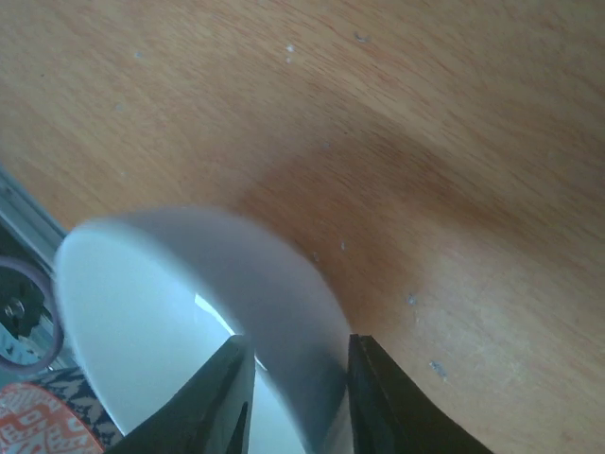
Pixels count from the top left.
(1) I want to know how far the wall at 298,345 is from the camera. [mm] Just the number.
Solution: 89
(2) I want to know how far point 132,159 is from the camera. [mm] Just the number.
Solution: 193
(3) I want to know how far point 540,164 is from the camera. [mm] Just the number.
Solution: 114
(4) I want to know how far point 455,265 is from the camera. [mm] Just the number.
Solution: 133
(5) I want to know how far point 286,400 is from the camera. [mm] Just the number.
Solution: 80
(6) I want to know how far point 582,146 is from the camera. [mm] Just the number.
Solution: 108
